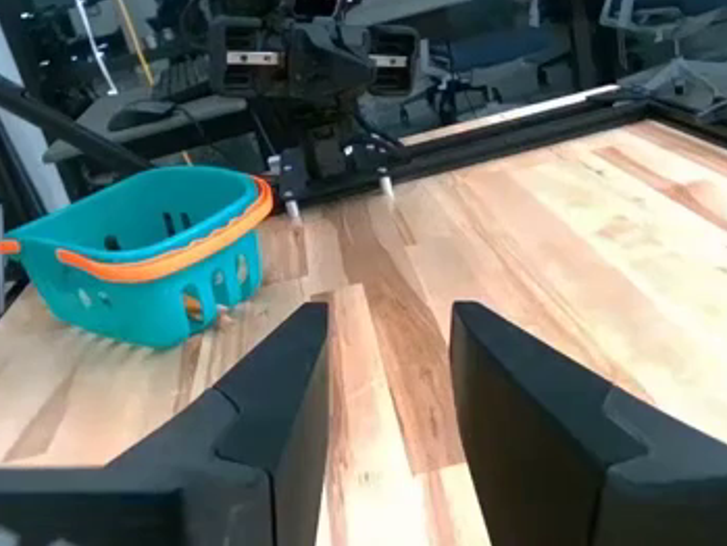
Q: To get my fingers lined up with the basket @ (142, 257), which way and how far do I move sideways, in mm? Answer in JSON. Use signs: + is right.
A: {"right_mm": -141}
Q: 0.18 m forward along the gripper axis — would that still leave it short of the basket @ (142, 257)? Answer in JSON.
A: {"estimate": true}
